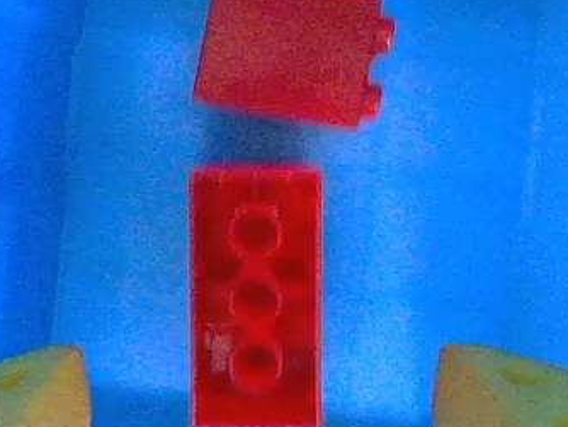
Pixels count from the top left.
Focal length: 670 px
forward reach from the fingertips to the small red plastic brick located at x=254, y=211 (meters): 0.068
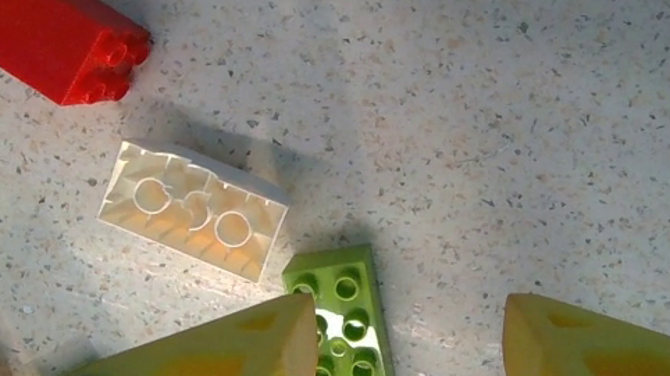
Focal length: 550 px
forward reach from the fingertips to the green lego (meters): 0.070
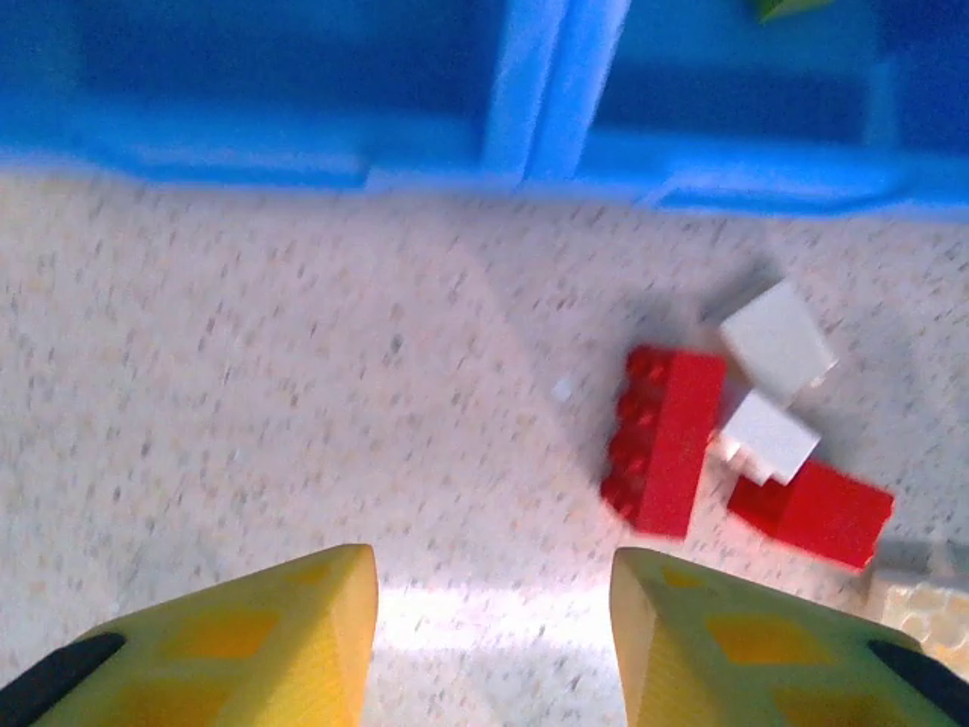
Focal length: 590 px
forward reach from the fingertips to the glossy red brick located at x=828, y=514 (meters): 0.092
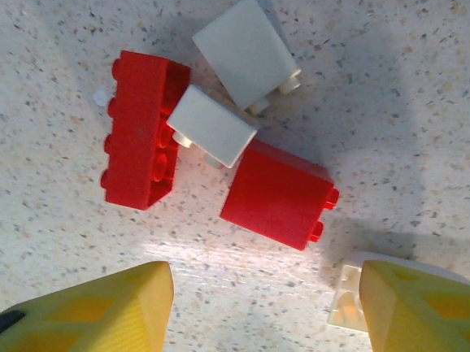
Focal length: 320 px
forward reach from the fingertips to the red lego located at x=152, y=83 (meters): 0.057
